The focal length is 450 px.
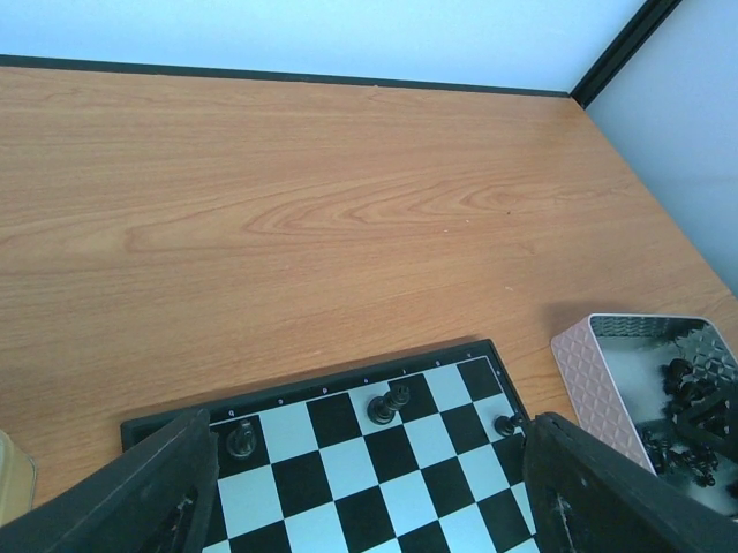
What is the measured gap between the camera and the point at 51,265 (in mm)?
309

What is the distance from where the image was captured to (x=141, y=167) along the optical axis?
0.378 m

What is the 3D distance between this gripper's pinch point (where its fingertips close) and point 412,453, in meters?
0.229

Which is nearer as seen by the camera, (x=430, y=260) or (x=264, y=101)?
(x=430, y=260)

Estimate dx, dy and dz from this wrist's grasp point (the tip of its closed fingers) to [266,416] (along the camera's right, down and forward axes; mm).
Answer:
(-64, 54, 192)

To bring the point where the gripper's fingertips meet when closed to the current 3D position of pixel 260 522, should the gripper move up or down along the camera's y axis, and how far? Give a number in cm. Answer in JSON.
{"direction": "down", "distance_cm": 10.4}

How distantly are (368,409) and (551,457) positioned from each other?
0.816 feet

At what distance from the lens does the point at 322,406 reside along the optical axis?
0.992ft

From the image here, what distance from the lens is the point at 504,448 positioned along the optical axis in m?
0.089

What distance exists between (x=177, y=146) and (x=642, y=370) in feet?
1.623

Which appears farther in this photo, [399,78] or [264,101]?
[399,78]

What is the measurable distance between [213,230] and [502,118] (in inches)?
17.55

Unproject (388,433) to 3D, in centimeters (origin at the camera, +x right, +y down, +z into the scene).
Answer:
(1.5, 10.6, 30.7)

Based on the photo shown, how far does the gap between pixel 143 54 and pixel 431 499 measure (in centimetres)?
49.8

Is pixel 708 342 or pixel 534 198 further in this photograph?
pixel 534 198

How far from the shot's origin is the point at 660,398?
0.433 meters

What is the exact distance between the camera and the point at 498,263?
0.463 m

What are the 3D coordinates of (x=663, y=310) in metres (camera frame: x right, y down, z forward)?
(0.344, 0.038, 0.515)

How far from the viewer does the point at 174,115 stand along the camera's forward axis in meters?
0.423

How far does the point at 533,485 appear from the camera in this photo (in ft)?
0.241

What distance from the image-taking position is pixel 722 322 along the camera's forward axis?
1.773 ft

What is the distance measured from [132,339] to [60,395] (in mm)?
51

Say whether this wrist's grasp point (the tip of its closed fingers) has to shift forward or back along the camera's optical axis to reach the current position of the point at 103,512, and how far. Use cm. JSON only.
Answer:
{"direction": "back", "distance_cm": 3.8}

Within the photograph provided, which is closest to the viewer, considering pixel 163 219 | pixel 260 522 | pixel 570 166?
pixel 260 522

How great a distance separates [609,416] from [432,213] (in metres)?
0.244

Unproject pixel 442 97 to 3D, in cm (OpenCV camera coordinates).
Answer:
(10.3, -24.1, 60.1)

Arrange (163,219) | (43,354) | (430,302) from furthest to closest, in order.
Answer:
(430,302)
(163,219)
(43,354)
